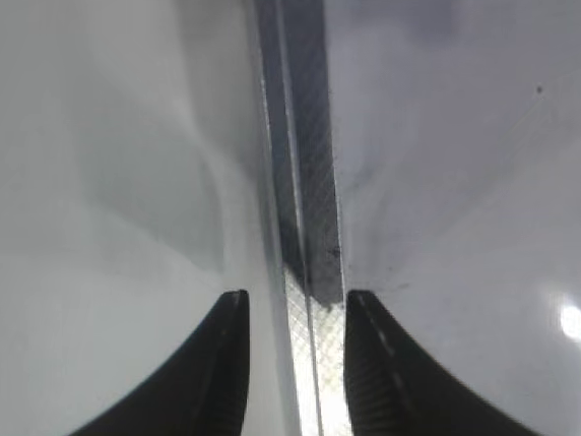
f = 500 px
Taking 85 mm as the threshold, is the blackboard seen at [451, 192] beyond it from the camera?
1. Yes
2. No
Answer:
1.
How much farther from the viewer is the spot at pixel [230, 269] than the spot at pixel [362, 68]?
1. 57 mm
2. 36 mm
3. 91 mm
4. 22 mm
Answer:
4.
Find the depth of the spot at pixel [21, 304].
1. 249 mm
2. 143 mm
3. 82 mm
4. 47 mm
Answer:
2.
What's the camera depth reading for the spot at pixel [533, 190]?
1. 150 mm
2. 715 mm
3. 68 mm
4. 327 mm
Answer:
1.
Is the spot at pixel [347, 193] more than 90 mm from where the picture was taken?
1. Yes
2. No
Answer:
1.
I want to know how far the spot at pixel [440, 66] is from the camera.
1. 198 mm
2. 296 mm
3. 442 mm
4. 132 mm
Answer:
4.
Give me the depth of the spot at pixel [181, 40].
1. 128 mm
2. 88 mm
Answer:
1.
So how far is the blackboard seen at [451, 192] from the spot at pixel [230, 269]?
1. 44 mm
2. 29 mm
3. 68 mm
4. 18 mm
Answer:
3.
